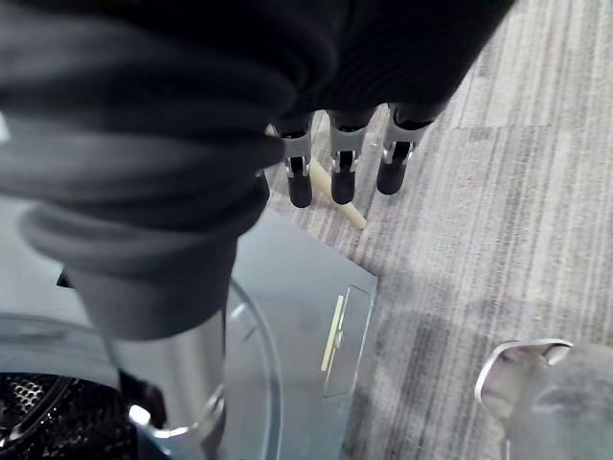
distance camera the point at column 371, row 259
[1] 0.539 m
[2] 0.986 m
[1] 0.539 m
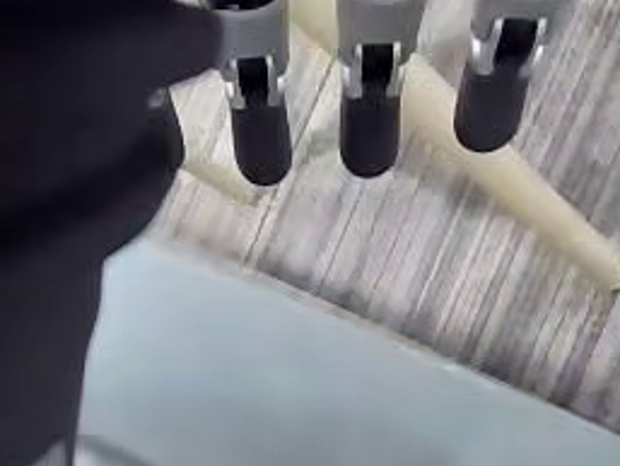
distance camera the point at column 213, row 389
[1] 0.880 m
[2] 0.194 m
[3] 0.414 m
[2] 0.194 m
